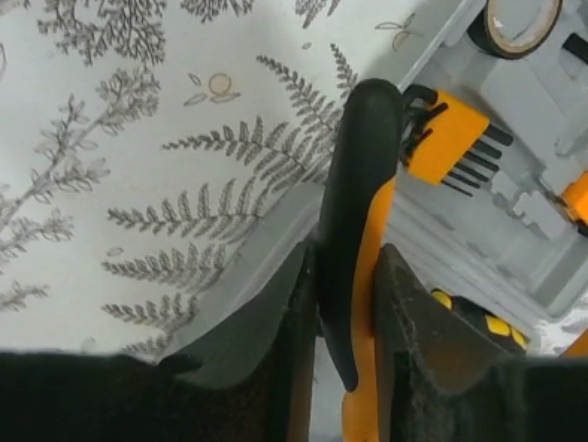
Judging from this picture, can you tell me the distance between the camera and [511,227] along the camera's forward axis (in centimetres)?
28.5

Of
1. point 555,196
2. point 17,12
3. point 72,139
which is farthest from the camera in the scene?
point 555,196

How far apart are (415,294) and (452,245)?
15.2 cm

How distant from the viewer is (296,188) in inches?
8.80

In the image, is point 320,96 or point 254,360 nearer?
point 254,360

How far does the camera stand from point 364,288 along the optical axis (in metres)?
0.135

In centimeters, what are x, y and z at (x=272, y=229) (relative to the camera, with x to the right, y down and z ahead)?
(-0.7, 0.3, 21.4)

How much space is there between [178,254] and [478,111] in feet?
0.436

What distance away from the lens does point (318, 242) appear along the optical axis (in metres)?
0.135

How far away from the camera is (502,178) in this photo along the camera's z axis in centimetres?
25.7

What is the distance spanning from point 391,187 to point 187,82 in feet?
0.310

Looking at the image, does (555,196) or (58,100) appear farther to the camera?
(555,196)

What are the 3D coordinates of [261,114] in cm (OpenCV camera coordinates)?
(-1.1, -3.8, 20.6)

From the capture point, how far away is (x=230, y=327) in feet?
0.303

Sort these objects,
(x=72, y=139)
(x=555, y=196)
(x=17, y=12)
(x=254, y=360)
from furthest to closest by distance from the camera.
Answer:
(x=555, y=196)
(x=72, y=139)
(x=17, y=12)
(x=254, y=360)

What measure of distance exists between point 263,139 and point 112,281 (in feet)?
0.237

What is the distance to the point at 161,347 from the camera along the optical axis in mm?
234

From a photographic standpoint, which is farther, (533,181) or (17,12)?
(533,181)

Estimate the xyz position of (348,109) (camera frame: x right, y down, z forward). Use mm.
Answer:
(11, -23, 118)

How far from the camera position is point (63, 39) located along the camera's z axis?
168 mm

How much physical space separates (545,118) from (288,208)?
0.124m

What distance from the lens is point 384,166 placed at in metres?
0.119

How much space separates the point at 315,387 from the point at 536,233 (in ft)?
0.443
